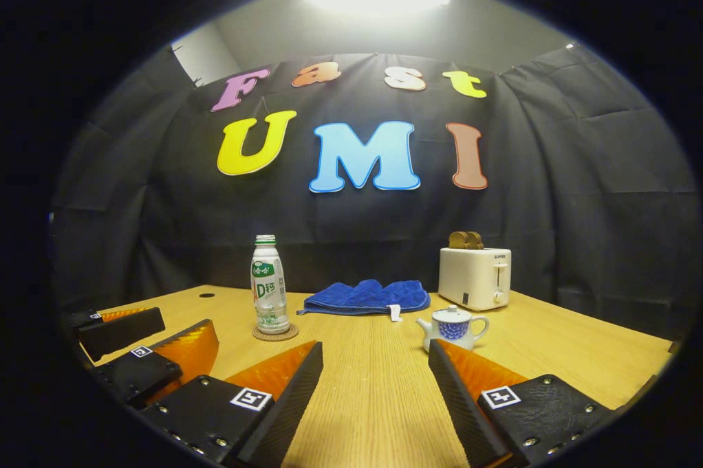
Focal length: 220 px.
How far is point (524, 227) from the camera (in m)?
0.650
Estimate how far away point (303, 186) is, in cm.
66.7
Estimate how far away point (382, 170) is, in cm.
67.9
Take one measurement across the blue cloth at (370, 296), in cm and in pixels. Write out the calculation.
Actual span ≈ 31.4 cm
Endpoints: (305, 301), (427, 293)
Span in pixels = √((427 − 305)² + (301 − 293)²) = 122 px
